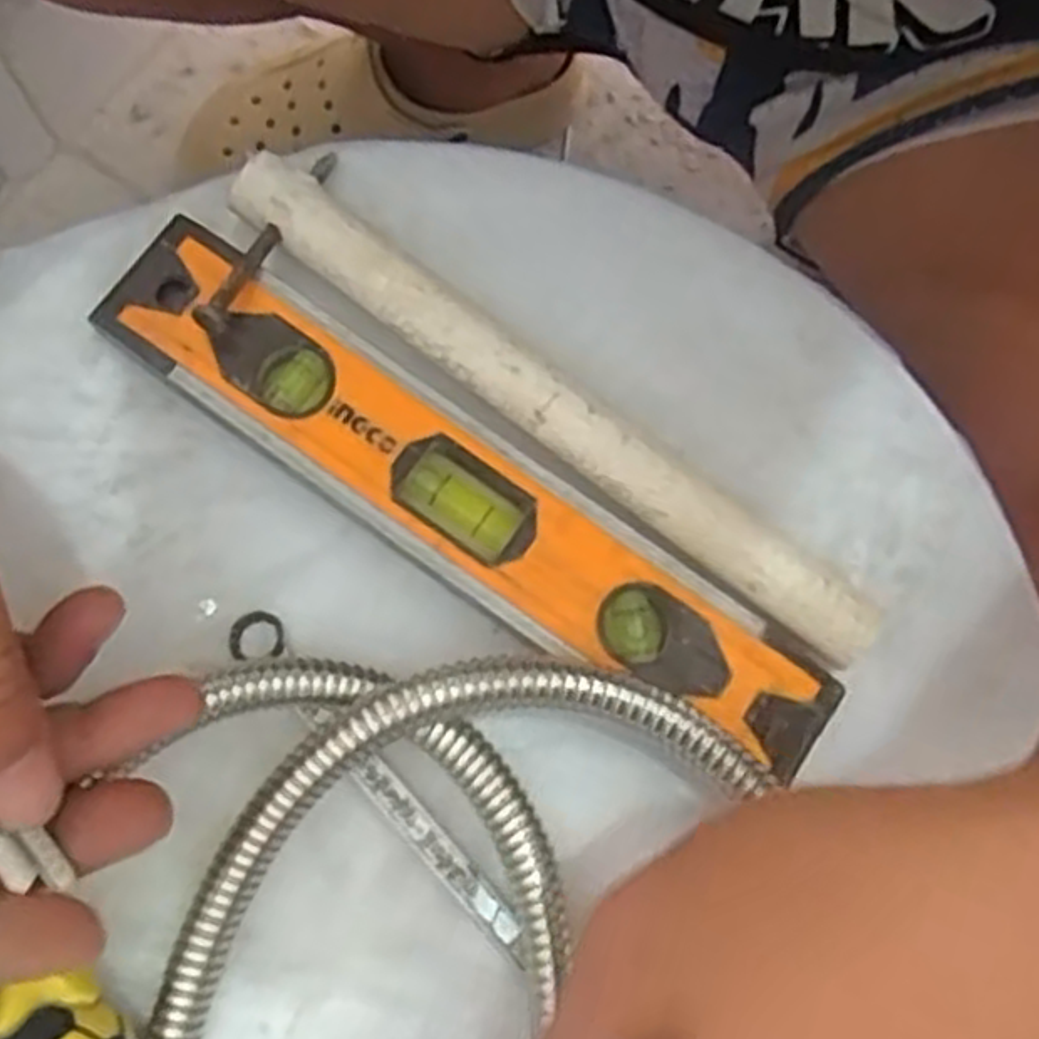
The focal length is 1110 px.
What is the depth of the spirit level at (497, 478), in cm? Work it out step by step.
Edges: (140, 257), (813, 744)
True span ≈ 22.0 cm
Apparent span = √((813 − 140)² + (744 − 257)²) = 831 px
Distance = focal length × true span ÷ apparent span = 1110 × 22.0 ÷ 831 = 29.4 cm
